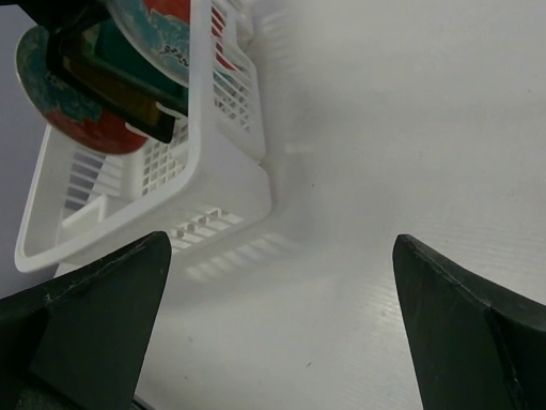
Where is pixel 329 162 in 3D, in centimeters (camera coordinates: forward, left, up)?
(44.5, -6.1, 4.6)

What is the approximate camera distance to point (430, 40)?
0.42m

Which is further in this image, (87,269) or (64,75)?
(64,75)

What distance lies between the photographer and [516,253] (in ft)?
0.98

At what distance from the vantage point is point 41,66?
0.54 metres

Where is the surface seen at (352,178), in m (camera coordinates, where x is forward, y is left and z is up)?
(0.419, -0.080, 0.027)

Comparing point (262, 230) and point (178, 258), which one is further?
point (178, 258)

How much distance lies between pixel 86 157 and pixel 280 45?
0.34m

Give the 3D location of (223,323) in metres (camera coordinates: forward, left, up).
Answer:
(0.460, 0.052, -0.128)

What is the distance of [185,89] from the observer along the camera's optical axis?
0.57 m

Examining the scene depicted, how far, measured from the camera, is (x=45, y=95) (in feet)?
1.76

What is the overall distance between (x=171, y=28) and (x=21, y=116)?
386 millimetres

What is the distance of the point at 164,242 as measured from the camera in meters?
0.15

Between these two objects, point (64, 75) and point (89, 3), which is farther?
point (64, 75)

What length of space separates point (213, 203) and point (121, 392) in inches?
11.20

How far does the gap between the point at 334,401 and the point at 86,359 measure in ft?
0.99

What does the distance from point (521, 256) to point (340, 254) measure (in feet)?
0.51

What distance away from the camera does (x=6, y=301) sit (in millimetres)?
91

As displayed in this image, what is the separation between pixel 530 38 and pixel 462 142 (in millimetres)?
111

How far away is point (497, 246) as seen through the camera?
31.0 cm

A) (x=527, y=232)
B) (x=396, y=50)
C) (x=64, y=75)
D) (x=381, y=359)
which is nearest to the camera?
(x=527, y=232)

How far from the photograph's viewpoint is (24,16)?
0.72m

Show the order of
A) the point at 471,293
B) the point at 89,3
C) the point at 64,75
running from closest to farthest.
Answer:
the point at 471,293
the point at 89,3
the point at 64,75
